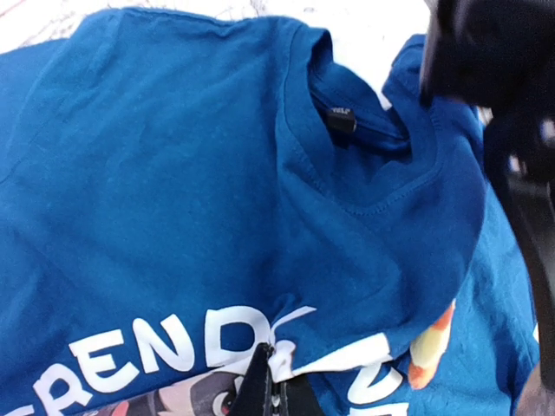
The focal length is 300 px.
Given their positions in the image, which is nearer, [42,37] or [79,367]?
[79,367]

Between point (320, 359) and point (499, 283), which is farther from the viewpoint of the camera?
point (499, 283)

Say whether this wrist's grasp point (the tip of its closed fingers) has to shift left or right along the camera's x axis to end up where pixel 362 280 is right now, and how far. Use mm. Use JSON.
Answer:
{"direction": "right", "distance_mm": 33}

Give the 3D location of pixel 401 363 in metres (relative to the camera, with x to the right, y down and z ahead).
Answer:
(0.050, 0.063, 0.098)

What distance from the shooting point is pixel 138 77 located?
0.147 meters

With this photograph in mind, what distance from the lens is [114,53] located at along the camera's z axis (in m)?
0.149

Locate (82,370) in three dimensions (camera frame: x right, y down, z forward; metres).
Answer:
(-0.087, 0.075, 0.099)

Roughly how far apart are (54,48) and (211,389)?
0.729ft

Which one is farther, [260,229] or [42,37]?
[42,37]

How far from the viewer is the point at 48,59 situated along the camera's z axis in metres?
0.141

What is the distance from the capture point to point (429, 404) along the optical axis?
108 mm

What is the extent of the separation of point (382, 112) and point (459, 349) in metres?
0.134

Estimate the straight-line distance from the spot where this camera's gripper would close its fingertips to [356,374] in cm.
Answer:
3.3

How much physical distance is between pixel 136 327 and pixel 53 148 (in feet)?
0.339

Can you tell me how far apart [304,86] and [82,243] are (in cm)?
13.3

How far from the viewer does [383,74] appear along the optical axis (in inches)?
7.58

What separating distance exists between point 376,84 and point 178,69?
0.434 ft

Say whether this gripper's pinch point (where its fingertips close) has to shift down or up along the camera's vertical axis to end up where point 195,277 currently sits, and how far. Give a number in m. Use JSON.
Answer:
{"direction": "up", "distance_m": 0.021}

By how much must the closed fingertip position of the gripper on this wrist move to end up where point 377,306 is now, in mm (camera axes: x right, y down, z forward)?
(37, -15, 6)

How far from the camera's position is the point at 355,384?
0.095 m

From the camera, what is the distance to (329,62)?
15.6 centimetres

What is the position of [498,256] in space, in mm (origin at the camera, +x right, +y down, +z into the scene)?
(132, 32, 139)

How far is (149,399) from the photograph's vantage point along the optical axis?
95 mm

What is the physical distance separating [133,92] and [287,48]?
9.1cm

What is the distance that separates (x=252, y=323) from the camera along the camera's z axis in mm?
115

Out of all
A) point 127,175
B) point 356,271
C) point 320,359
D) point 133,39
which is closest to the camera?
point 320,359

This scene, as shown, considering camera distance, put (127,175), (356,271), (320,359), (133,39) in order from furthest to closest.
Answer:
(133,39) > (127,175) > (356,271) > (320,359)
